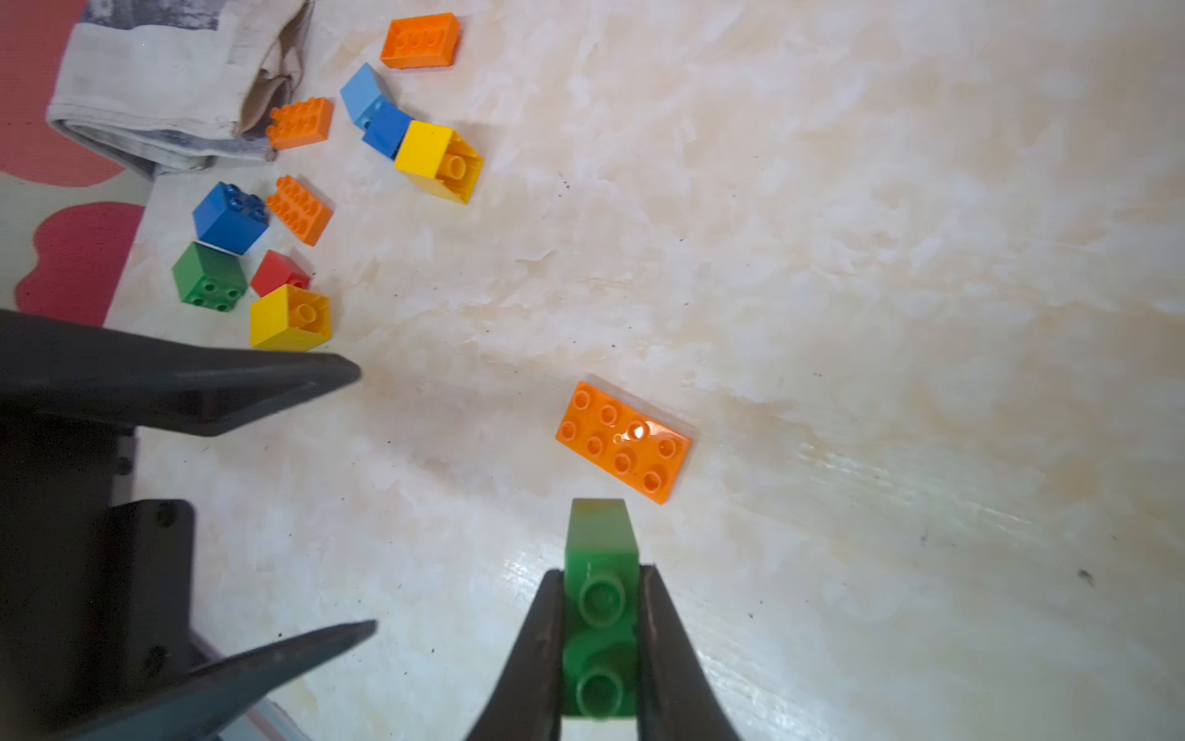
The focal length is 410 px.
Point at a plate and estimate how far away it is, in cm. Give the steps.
Pixel: (624, 442)
Edges: (565, 412), (678, 473)
Size in pixels = √((678 − 565)² + (473 − 412)²) = 128 px
True size ≈ 6.3 cm
Distance from the camera = focal length × true size ÷ size in pixels = 410 × 6.3 ÷ 128 = 20.2 cm
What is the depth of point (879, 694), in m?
0.160
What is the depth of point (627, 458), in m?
0.199
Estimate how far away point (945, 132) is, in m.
0.186
